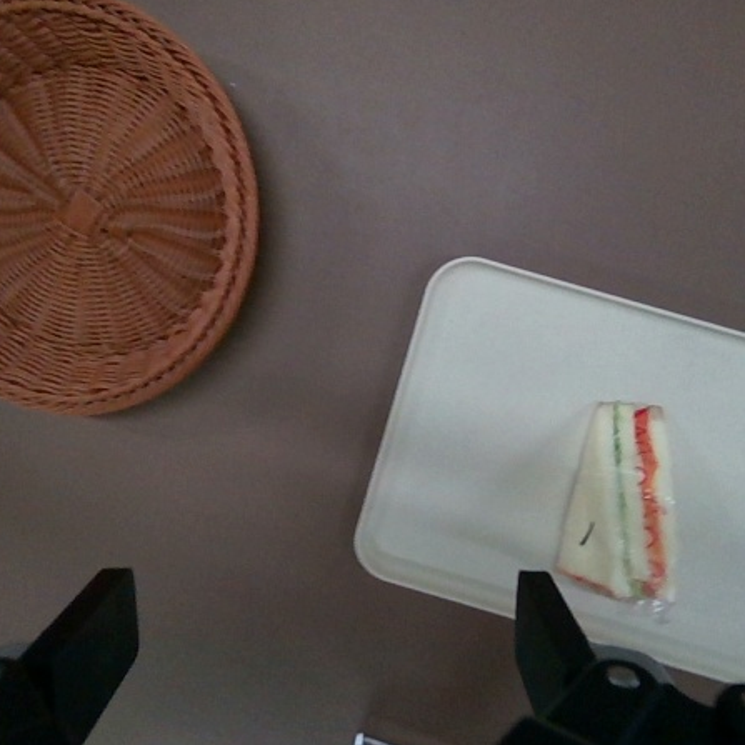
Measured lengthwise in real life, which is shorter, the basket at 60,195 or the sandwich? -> sandwich
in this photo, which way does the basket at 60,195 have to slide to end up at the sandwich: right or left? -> right
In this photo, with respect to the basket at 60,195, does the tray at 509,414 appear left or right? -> right
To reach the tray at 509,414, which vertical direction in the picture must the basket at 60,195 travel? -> down
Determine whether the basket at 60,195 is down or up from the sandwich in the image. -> up
